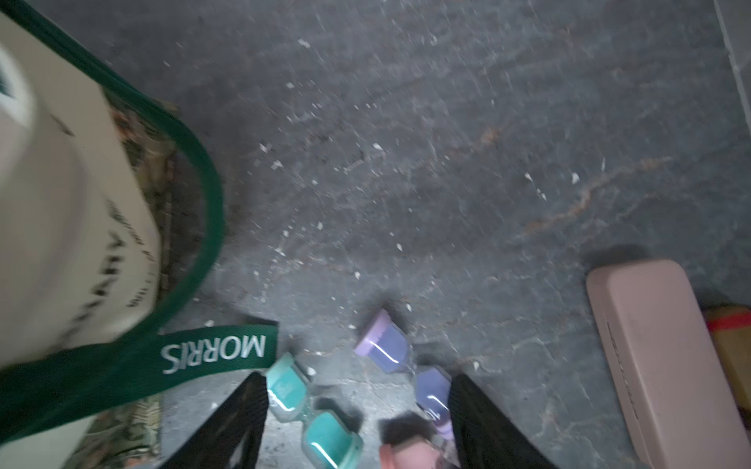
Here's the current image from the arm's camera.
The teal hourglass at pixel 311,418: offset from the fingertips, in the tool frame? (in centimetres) left by 5.0, down by 16.6, forward by 8.6
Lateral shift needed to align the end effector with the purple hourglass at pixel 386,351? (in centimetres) right by 1.8
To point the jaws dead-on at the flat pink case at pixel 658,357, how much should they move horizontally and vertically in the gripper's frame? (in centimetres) right by 24.4, down by 9.4
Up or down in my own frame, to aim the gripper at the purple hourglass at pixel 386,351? down
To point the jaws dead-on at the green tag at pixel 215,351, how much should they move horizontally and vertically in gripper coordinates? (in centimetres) left by 13.0, down by 9.9
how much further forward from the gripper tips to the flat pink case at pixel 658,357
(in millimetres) 93
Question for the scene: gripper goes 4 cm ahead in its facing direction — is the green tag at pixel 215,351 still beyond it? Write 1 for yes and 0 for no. 1
